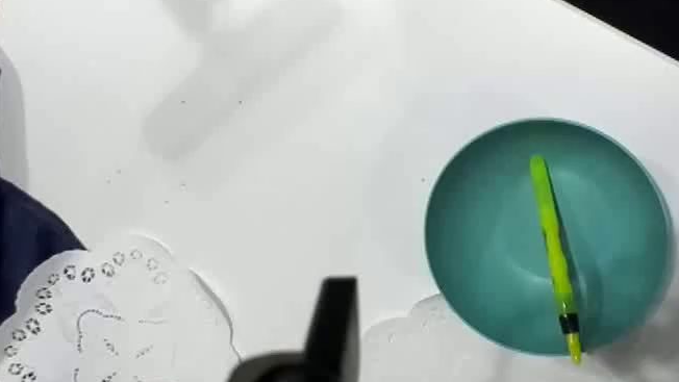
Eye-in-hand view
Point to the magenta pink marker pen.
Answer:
I can't spot any magenta pink marker pen.
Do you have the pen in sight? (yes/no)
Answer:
Yes
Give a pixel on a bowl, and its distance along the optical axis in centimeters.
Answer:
(475, 238), 59.7 cm
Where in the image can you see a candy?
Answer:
I can't find the candy in this picture.
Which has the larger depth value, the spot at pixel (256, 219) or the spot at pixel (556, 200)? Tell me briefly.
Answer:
The spot at pixel (256, 219) sits farther back.
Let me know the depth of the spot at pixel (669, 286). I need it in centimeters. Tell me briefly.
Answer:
Estimated at 55.5 cm.
